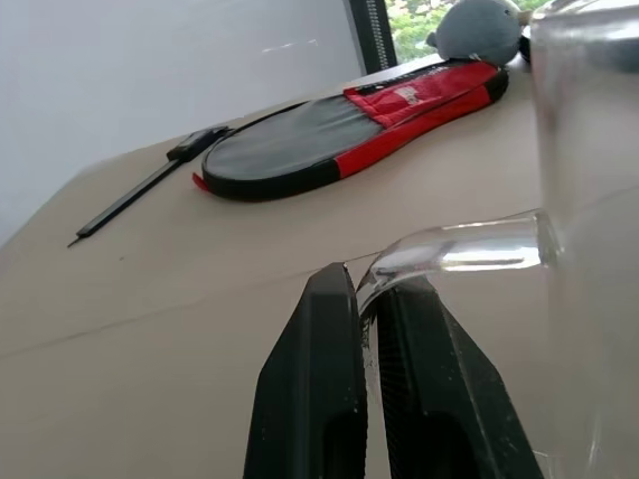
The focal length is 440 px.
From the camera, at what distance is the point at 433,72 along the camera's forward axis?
408 mm

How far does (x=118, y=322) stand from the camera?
24.4cm

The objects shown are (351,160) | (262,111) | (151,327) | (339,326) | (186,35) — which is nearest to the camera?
(339,326)

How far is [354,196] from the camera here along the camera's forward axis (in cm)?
28.9

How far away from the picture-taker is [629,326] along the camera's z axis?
137 mm

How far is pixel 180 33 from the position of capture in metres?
0.79

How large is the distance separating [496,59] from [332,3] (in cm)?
60.7

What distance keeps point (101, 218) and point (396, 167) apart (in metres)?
0.27

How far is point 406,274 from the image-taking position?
0.08 m

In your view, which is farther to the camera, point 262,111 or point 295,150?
point 262,111

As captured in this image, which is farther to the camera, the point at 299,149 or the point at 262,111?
the point at 262,111

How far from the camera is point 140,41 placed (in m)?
0.77

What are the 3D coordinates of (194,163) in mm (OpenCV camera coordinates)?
(-133, -81, 469)

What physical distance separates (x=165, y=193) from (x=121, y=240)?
80mm

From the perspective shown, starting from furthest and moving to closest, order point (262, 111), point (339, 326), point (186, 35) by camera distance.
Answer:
point (186, 35) → point (262, 111) → point (339, 326)

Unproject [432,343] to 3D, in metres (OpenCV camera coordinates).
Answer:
(0.017, 0.016, 0.067)

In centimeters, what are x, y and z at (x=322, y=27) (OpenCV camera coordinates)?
(0.8, -44.7, 92.6)

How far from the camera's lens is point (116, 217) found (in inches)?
15.86

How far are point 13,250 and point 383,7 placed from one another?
874 mm

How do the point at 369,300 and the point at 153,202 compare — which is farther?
the point at 153,202

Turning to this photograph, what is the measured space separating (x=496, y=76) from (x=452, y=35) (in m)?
0.09

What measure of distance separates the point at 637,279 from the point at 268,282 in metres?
0.16

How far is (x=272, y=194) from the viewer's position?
0.32 m
